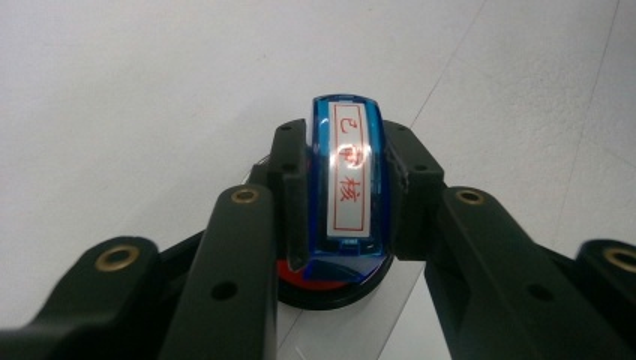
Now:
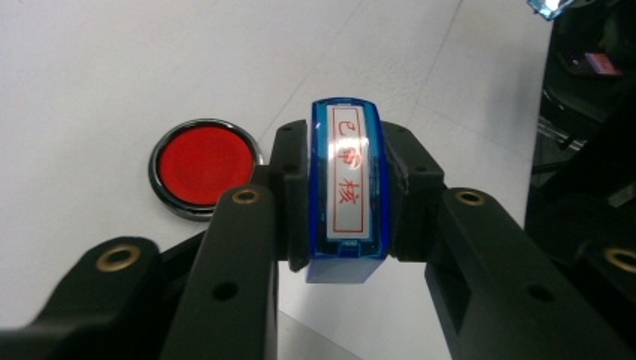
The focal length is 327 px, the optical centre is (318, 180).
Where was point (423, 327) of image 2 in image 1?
out of view
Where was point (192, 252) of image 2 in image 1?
on the gripper
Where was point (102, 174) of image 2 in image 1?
[159, 218]
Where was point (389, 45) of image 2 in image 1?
[537, 48]
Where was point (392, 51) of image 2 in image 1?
[542, 56]
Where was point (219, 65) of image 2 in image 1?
[321, 57]
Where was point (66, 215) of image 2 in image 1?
hidden
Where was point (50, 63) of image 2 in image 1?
[90, 36]
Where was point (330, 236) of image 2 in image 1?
moved
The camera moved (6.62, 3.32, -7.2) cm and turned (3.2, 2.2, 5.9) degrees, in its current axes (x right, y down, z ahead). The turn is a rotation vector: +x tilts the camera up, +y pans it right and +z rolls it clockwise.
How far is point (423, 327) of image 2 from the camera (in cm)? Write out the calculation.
Match in image 1: out of view, so can't triangulate
Estimated depth ≈ 19.3 cm
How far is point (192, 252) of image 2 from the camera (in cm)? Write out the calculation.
Match in image 1: it moves with the camera, so can't triangulate
Estimated depth ≈ 7.5 cm
